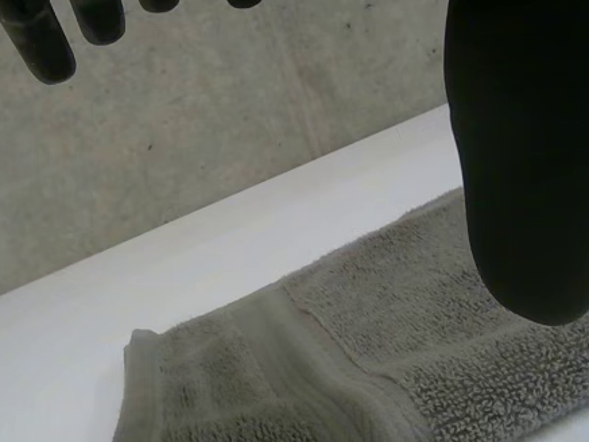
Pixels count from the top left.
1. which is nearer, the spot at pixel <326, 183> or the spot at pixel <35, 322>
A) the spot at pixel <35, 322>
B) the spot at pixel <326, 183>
A) the spot at pixel <35, 322>
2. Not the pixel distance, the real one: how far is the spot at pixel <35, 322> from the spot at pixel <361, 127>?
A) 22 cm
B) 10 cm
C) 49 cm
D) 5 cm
C) 49 cm
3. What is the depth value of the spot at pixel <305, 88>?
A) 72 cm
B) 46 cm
A) 72 cm
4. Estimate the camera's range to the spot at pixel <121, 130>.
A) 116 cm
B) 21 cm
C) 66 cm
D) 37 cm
C) 66 cm
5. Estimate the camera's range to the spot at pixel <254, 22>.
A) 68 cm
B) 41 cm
A) 68 cm
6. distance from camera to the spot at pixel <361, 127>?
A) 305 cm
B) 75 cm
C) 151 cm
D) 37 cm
B) 75 cm
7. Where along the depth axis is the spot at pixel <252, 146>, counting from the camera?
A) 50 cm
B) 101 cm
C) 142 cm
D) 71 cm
D) 71 cm
